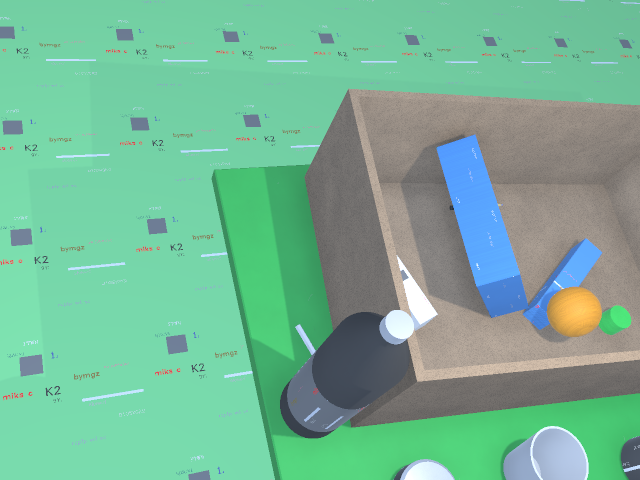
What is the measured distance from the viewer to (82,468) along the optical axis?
5.097 ft

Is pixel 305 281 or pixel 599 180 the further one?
pixel 599 180

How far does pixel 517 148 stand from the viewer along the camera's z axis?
1.110 meters

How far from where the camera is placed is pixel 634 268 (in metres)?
1.211

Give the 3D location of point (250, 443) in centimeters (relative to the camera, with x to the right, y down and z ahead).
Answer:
(-17.1, 50.1, 168.7)

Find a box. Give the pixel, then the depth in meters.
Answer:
(563,278), 1.098 meters

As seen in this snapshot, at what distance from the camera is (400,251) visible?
3.552ft

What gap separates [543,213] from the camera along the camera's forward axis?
3.966 ft

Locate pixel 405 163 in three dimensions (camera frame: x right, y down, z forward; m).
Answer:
(0.136, -0.122, 1.092)

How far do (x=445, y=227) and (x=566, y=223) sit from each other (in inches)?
9.60

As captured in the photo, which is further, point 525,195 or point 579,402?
point 525,195

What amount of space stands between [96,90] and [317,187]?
4.088 ft

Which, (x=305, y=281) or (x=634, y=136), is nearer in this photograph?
(x=305, y=281)

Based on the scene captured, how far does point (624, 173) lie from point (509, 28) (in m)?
1.673

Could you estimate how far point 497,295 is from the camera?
3.205ft

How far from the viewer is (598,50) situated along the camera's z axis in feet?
9.302

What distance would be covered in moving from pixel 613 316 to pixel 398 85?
147.5 centimetres

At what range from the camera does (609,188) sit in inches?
50.13
